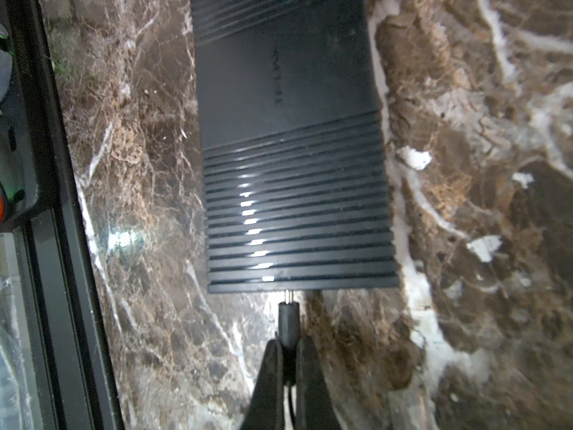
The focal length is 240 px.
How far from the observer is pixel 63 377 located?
0.484 ft

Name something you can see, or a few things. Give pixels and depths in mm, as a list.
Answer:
- counter [506, 261]: 84 mm
- switch [293, 147]: 85 mm
- plug [288, 321]: 88 mm

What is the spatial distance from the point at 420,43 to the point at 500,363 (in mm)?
115

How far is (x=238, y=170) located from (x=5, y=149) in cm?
17.5

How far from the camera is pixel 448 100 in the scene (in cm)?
9.1

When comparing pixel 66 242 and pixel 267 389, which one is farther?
pixel 66 242

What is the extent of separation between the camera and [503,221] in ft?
0.28

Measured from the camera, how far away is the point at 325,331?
102 millimetres

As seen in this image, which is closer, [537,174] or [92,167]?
[537,174]

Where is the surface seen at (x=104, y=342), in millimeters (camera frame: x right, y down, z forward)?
(-105, 69, 142)

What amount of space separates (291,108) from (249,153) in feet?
0.07

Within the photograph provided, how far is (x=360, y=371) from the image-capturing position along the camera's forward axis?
0.319 ft

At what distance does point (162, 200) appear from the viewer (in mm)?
131

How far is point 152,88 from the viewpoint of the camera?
13.6cm

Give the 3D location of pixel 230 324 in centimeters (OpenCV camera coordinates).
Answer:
(-2.6, 4.8, 11.6)

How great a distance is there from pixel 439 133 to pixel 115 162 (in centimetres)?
16.7

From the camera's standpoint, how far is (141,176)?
136 mm

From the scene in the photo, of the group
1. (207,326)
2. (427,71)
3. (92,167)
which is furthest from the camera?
(92,167)
